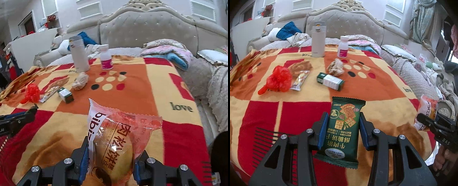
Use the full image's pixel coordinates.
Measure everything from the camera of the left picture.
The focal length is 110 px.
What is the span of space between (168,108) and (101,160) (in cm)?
19.3

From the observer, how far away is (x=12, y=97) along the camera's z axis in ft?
1.401

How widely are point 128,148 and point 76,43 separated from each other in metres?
0.461

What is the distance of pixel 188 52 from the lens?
0.862m

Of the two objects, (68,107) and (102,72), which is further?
(102,72)

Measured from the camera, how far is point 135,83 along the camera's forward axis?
1.064 ft

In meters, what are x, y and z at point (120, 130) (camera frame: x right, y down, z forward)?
(0.005, 0.028, 0.080)

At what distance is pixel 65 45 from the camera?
1.795 meters

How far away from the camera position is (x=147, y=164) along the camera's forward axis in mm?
68

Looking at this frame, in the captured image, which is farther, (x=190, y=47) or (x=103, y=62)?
(x=190, y=47)

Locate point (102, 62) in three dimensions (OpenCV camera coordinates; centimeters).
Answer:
(-4.4, -12.9, 45.5)

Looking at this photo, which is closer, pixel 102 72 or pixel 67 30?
pixel 102 72

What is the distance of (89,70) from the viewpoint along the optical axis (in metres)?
0.492

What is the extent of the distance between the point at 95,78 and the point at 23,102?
0.306 metres

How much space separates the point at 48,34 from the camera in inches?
67.05

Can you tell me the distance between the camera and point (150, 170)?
63 mm

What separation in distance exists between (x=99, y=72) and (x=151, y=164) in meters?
0.413
